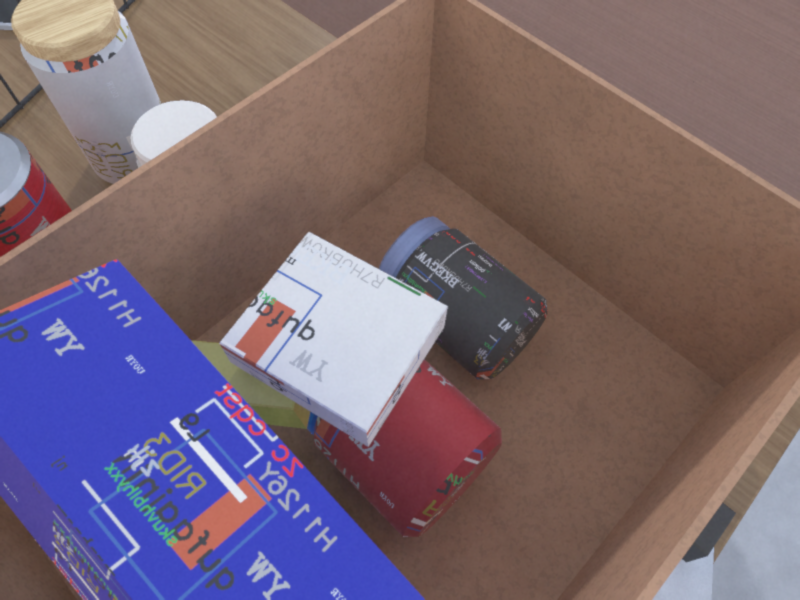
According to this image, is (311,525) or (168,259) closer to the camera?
(311,525)

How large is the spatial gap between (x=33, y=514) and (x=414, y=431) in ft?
0.600

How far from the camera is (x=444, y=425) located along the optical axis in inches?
13.78

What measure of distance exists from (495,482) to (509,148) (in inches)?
9.04

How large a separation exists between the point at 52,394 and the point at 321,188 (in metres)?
0.274

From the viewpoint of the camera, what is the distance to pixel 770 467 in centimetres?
43.0

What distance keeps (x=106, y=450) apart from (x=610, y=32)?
73.1 cm

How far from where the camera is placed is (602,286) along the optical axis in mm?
478

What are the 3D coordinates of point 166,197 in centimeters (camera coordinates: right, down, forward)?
(-12.7, -5.6, 34.9)

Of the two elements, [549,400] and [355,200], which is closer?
[549,400]

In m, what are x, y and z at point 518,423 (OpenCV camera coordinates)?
(0.081, 0.084, 0.437)

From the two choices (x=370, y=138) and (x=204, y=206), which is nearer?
(x=204, y=206)

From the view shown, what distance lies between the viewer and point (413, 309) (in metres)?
0.323

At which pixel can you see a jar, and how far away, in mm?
[415,452], 343 mm

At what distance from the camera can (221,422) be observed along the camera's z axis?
0.233 m

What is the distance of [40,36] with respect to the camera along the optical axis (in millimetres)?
414

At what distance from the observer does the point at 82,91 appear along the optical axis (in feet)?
1.446

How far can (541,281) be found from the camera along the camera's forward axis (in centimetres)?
49.1
